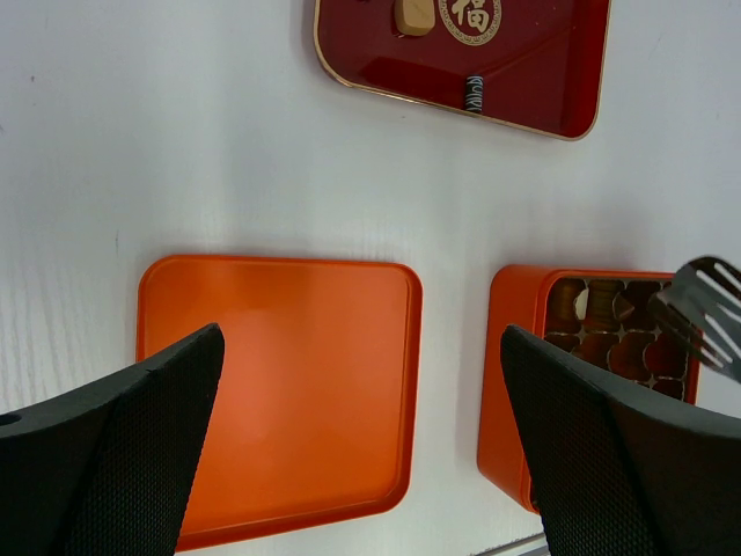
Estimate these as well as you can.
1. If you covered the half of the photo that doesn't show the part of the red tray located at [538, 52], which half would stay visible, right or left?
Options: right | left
right
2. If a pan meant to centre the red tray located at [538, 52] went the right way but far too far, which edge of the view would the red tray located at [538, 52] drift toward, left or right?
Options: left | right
left
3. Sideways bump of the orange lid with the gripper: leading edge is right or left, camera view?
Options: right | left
left
